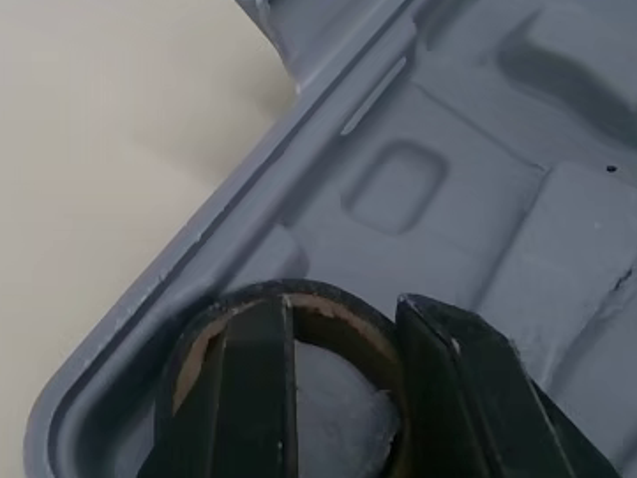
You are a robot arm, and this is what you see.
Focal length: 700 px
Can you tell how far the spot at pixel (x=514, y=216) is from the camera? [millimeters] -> 125mm
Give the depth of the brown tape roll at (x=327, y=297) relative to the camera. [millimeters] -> 105mm
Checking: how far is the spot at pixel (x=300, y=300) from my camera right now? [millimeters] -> 104mm
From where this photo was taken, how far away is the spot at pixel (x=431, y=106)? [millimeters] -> 138mm
